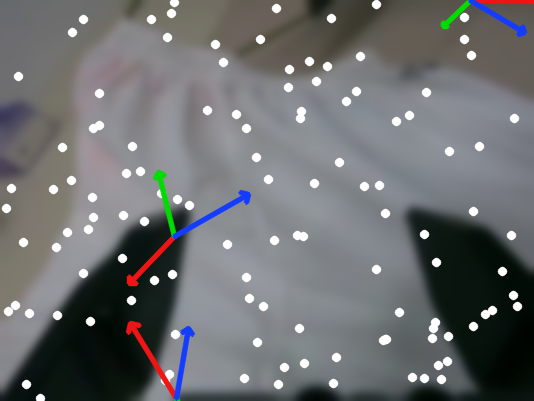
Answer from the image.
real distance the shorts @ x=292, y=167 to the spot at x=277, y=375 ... 145 mm.
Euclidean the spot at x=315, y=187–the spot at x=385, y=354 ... 120 mm.
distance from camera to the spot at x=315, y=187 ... 245 mm.
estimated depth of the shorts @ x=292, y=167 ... 256 mm.
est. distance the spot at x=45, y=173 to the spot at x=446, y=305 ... 493 mm.
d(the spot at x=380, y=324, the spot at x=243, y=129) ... 177 mm.
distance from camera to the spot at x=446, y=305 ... 83 mm.
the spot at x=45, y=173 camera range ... 435 mm.
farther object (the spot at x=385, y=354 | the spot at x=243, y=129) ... The spot at x=243, y=129.
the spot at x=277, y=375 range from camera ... 183 mm.
